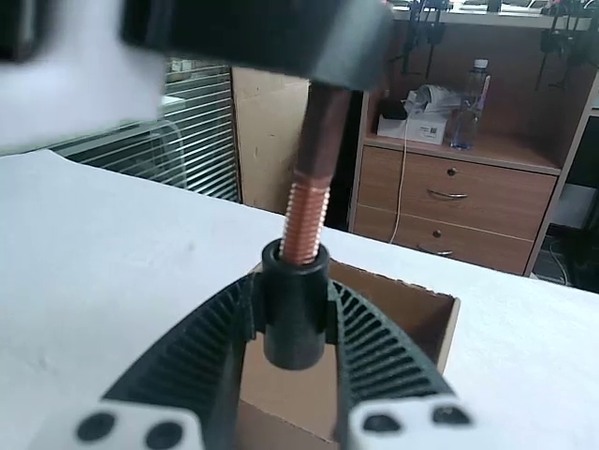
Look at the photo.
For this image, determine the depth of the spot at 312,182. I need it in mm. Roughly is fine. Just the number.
117
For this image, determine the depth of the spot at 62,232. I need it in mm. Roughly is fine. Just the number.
485
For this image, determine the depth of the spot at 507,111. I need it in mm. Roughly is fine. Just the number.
1602
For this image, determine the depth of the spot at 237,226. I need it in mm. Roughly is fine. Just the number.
542
